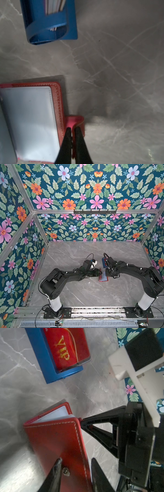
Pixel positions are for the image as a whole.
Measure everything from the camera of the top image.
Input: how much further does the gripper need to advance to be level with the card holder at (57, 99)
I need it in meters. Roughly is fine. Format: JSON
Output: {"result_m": 0.02}
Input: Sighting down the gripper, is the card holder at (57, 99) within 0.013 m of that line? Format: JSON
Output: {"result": false}
